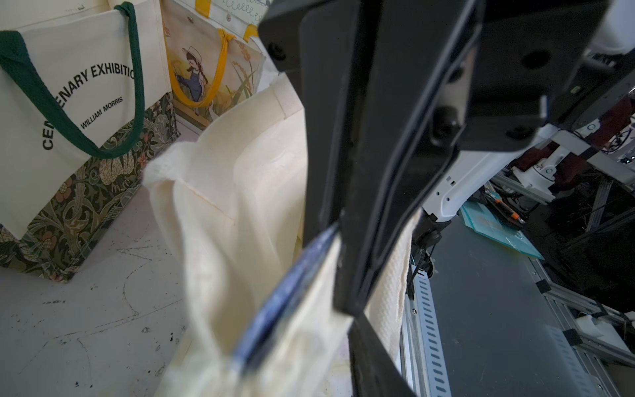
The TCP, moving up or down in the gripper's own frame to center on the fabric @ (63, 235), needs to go 80 mm down.
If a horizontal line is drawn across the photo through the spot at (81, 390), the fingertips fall above it.
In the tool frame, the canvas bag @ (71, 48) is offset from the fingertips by 264 mm to the left, 110 mm up and 221 mm forward.
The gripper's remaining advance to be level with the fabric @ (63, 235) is 161 mm.
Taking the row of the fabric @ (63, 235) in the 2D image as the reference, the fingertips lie below it.
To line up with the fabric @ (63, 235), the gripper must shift left.
